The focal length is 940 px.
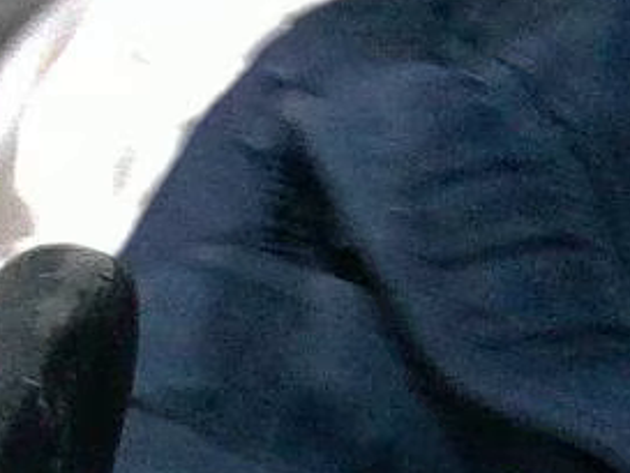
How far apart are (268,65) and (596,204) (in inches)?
2.95

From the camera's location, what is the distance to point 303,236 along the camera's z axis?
0.16 metres

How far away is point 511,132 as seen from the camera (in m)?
0.14

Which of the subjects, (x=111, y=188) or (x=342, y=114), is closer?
(x=342, y=114)

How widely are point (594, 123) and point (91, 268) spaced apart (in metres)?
0.09

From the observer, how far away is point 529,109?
0.15 meters

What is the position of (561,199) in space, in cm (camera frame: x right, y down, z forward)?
(3.7, -0.6, 14.0)

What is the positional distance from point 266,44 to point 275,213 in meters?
0.05

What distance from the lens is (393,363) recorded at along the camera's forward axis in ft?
0.46

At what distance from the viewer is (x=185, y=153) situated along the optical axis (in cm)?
18.2

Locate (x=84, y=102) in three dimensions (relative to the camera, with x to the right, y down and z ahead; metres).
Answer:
(-0.062, -0.036, 0.253)

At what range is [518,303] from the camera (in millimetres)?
134

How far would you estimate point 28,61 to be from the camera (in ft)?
0.84

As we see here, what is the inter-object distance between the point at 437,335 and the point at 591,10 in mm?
64

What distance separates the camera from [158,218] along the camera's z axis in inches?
6.99

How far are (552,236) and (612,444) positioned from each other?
3.4 centimetres

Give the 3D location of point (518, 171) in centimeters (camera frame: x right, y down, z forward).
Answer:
(3.1, -1.0, 14.1)

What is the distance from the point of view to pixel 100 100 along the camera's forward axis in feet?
0.83
